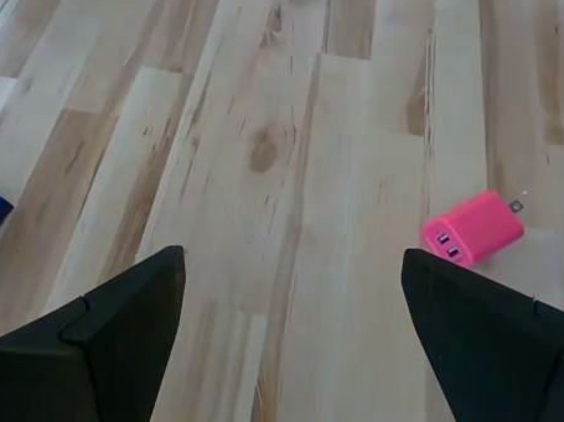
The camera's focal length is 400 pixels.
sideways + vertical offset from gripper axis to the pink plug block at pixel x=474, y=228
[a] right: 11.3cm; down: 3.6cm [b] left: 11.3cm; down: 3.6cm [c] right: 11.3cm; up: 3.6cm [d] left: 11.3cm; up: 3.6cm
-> [a] right: 11.3cm; down: 3.6cm
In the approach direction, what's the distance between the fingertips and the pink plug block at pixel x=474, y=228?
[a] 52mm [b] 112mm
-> [b] 112mm
